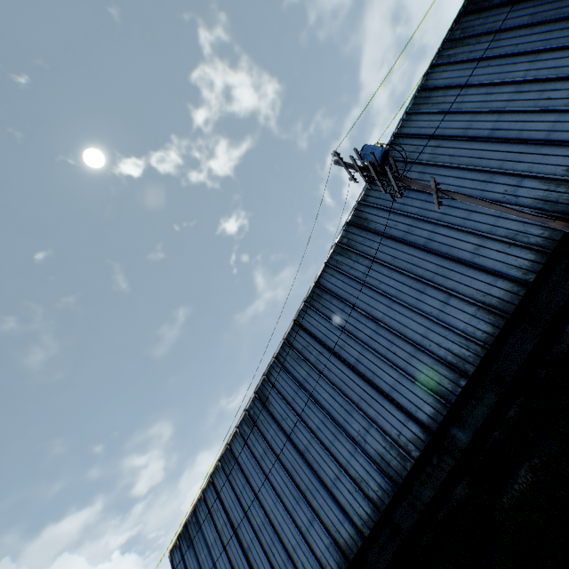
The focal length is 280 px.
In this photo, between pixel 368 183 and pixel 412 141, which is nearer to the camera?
pixel 368 183

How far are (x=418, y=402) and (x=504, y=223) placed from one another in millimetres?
8655

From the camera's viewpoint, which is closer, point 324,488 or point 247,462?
point 324,488

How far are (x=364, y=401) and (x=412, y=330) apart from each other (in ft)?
14.3

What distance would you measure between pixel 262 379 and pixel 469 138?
19008 millimetres

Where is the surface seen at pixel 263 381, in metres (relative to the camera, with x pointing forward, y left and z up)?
(19.34, 1.42, -6.62)

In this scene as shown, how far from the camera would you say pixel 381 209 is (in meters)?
16.5

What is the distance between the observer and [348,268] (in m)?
17.0

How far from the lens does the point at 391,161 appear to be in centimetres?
877

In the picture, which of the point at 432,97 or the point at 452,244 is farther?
the point at 432,97

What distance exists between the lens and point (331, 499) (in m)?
14.3

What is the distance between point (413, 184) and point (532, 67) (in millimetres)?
10616

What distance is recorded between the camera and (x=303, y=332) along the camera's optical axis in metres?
18.1

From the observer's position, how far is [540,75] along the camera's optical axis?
1277 cm

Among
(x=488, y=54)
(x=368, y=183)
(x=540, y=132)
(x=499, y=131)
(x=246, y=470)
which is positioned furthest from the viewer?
(x=246, y=470)

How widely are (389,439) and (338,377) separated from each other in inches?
150

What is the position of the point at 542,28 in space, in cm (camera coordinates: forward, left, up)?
(1317, -1196, 1183)

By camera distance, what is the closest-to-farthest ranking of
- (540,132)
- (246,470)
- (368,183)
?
(368,183) < (540,132) < (246,470)

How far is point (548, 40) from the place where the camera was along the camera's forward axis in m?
12.9

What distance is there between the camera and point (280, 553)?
15.4 metres

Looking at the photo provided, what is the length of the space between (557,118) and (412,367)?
12225 millimetres

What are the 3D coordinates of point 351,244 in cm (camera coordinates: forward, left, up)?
(1731, -408, 241)

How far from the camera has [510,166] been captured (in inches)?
498
